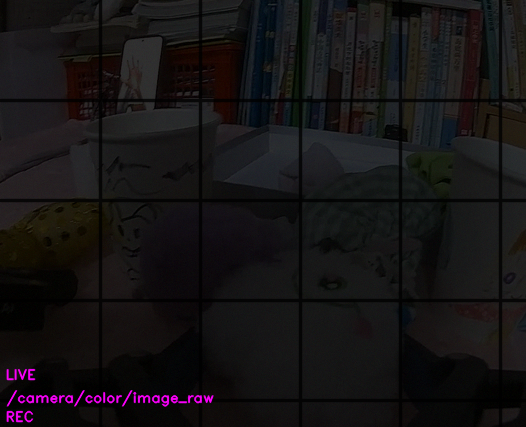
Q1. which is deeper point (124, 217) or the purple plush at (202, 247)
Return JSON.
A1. {"answer": "point (124, 217)"}

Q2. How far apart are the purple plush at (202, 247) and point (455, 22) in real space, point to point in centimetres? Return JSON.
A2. {"answer_cm": 53.4}

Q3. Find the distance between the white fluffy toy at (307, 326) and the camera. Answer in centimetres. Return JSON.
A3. {"answer_cm": 11.4}

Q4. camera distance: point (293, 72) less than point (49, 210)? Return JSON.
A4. {"answer": false}

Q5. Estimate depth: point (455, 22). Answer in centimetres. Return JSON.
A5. {"answer_cm": 47.8}

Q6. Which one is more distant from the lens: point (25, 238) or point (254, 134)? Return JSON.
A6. {"answer": "point (254, 134)"}

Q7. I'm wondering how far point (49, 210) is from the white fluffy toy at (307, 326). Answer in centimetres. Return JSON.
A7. {"answer_cm": 18.1}

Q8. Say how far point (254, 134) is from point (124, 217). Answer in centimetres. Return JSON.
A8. {"answer_cm": 26.4}

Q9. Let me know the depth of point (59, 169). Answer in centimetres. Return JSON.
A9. {"answer_cm": 42.0}

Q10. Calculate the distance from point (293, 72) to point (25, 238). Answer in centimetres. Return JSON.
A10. {"answer_cm": 48.6}

